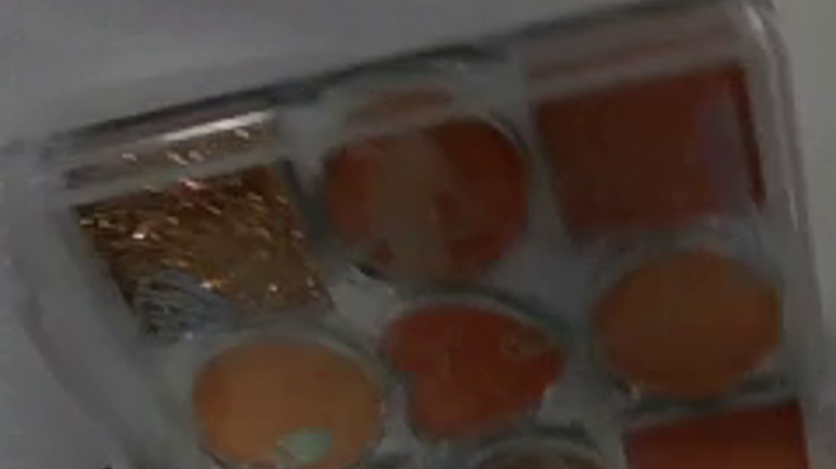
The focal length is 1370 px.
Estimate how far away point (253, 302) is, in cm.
12.0
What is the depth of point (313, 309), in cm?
12.1
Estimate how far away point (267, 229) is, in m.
0.12
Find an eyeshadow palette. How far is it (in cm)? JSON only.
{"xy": [449, 334], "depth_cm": 12.5}
